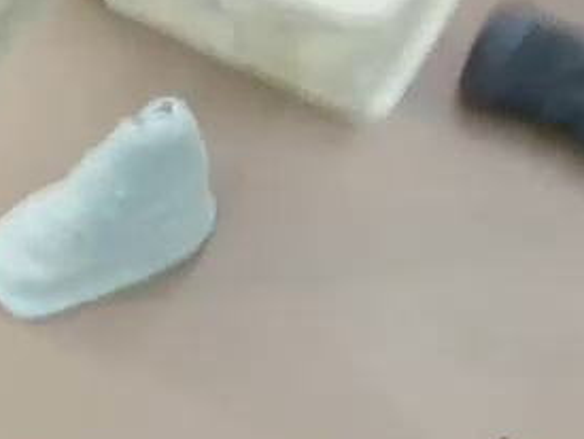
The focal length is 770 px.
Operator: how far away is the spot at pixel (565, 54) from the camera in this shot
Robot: 53.9 cm.
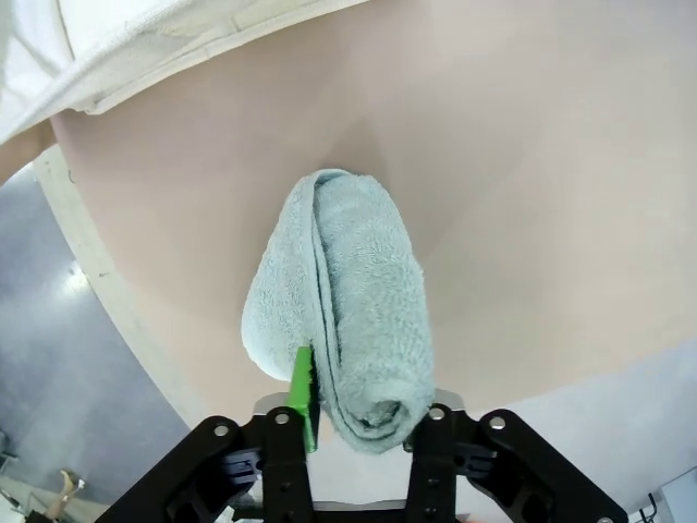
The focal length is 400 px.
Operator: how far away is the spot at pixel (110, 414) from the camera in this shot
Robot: 185.7 cm.
